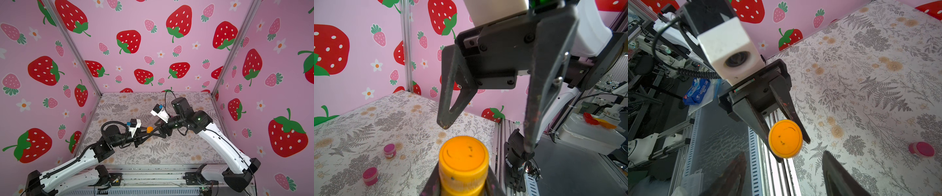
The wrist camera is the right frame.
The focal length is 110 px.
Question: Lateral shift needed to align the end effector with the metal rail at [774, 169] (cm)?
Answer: 3.5cm left

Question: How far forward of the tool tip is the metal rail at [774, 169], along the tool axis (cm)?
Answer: 18.5cm

